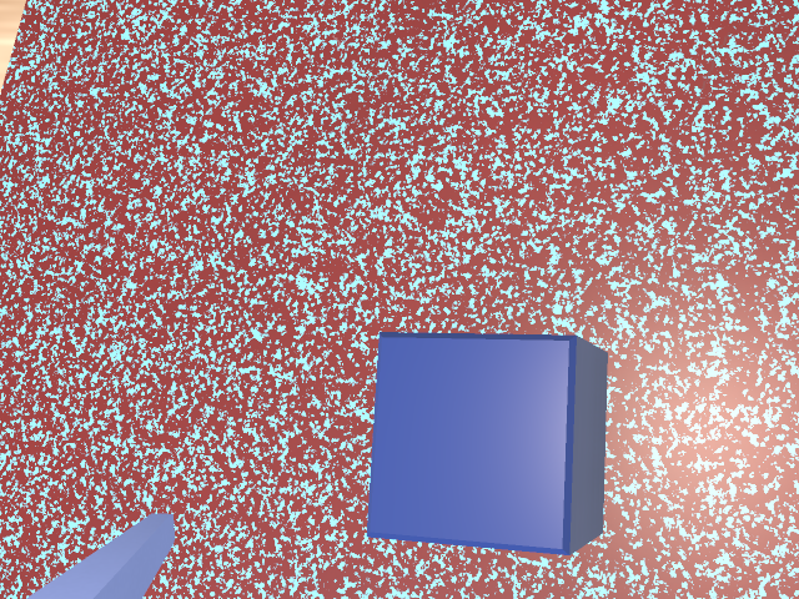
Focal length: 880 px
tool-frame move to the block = 1 millimetre to the left, 1 millimetre up, 36 millimetres forward
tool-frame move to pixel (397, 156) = 26 millimetres to the left, 51 millimetres up, 114 millimetres forward
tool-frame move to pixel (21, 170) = 149 millimetres to the left, 43 millimetres up, 149 millimetres forward
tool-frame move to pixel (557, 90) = 17 millimetres to the right, 68 millimetres up, 108 millimetres forward
